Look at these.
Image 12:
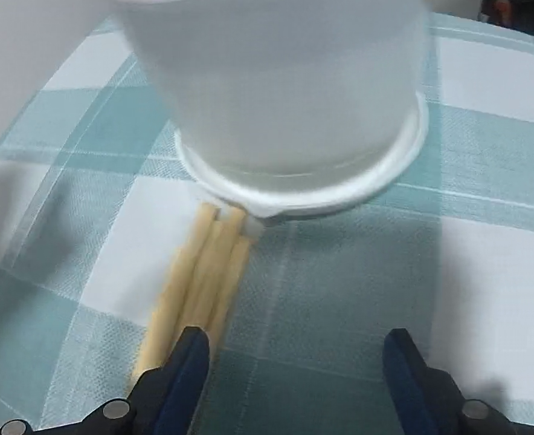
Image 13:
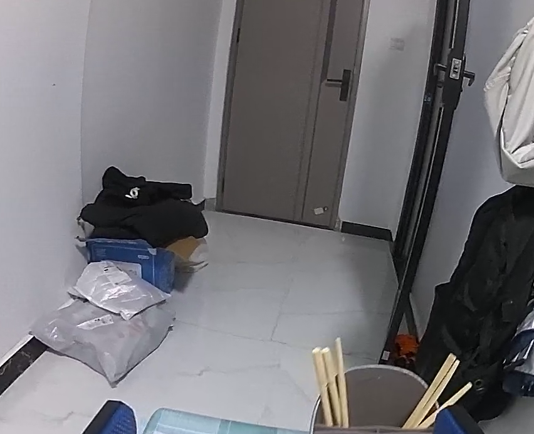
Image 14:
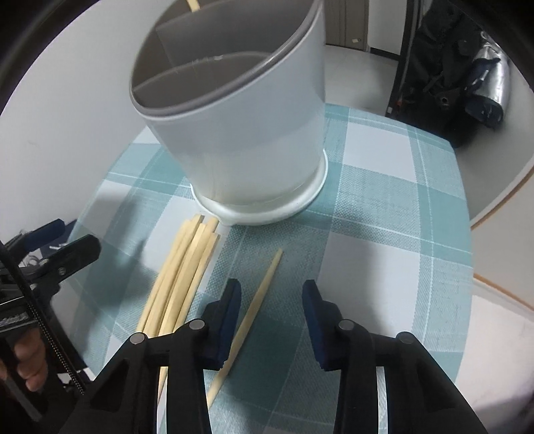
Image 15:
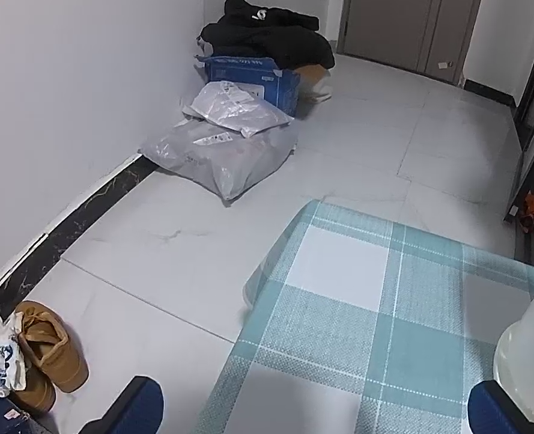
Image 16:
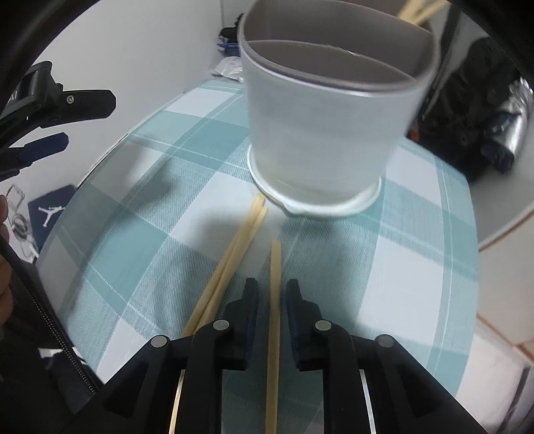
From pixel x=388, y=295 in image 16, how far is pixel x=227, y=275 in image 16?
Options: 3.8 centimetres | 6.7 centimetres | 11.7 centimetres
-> 11.7 centimetres
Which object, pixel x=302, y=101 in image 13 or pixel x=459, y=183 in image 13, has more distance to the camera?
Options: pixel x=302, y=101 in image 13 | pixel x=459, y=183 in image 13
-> pixel x=302, y=101 in image 13
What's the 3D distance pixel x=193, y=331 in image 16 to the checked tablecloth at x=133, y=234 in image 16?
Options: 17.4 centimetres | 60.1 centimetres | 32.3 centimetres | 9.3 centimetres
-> 9.3 centimetres
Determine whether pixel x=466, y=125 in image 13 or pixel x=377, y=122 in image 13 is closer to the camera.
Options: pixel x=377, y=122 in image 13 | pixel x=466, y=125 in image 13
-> pixel x=466, y=125 in image 13
